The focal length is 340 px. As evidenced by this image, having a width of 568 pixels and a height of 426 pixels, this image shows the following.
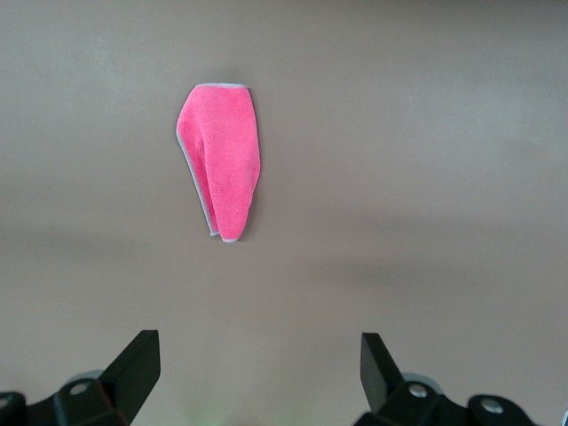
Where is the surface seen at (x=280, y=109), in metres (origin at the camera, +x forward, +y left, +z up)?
(0.542, 0.010, 0.165)

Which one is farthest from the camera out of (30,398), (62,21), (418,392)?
(30,398)

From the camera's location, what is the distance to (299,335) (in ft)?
2.082

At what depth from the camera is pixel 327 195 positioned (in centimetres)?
57.6

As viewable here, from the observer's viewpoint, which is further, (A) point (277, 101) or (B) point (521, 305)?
(B) point (521, 305)

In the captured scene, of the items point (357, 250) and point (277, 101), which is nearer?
point (277, 101)

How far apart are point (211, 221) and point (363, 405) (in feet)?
1.552

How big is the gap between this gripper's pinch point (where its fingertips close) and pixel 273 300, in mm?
462

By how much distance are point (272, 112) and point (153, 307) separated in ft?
1.300

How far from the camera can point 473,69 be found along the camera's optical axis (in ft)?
1.768

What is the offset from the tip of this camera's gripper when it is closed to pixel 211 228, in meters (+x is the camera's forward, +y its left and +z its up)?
(0.414, 0.114, 0.036)

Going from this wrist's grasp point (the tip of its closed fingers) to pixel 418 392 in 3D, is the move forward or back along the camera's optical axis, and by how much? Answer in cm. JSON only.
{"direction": "back", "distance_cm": 6.2}

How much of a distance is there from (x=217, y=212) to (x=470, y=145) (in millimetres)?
430

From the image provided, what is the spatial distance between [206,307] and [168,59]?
1.358 ft

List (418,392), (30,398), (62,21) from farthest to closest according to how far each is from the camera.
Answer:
(30,398) → (62,21) → (418,392)

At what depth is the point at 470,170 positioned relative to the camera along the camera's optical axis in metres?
0.577

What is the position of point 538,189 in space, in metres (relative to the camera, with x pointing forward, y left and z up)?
(0.588, -0.436, 0.043)

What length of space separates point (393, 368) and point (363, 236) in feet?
1.599

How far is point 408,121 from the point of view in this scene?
0.553m

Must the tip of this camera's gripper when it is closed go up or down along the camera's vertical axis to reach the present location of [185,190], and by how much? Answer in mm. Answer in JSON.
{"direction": "up", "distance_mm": 99}

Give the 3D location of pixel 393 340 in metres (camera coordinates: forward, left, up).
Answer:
(0.646, -0.203, -0.238)

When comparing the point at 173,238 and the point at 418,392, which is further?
the point at 173,238

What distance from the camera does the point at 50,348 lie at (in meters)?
0.614

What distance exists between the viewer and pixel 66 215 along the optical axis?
560 mm

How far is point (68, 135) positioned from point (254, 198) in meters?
0.305

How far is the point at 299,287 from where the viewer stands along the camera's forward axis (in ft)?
2.009

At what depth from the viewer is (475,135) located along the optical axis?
1.847ft
